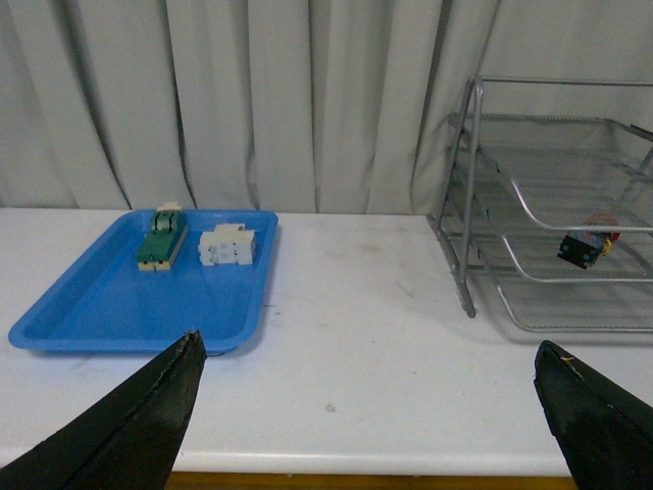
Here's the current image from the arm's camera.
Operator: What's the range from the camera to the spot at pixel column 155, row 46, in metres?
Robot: 0.599
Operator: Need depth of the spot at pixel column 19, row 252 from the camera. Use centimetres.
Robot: 64.3
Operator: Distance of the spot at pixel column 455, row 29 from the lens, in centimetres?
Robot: 57.9
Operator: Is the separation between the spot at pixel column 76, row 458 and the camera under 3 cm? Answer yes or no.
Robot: No.
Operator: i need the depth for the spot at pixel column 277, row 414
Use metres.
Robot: 0.393
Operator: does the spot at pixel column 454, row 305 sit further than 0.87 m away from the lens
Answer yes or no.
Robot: No.
